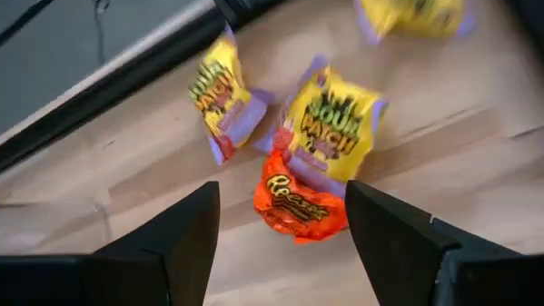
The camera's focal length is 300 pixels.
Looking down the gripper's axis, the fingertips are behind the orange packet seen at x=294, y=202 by 2.5 inches.
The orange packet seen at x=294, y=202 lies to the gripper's right.
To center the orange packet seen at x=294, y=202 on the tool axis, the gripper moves 0.5 inches right and 1.7 inches down.
